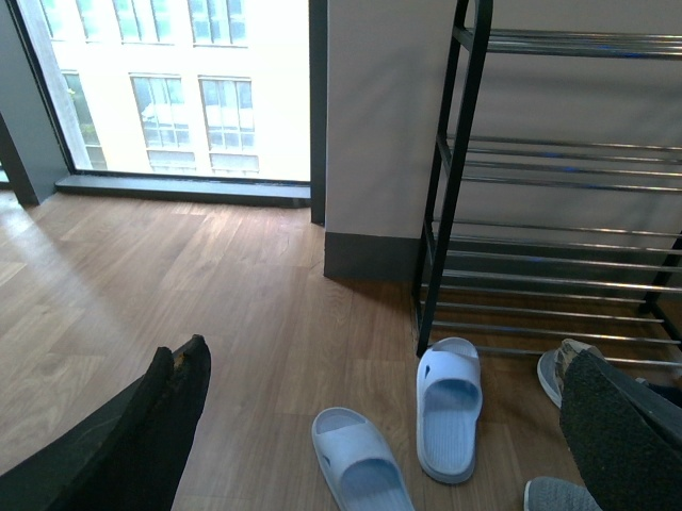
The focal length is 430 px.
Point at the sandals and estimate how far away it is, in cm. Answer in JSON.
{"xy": [357, 468], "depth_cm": 56.7}
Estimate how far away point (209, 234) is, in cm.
112.2
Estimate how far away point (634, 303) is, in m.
0.91
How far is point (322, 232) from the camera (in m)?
1.14
